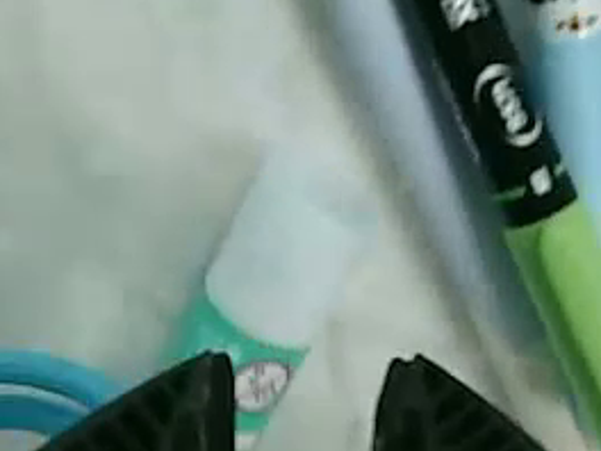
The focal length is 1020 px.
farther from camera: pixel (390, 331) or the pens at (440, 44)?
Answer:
pixel (390, 331)
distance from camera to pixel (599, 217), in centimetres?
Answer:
16.1 cm
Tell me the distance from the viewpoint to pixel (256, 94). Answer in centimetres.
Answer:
17.5 cm
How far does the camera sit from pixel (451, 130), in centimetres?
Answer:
16.7 cm
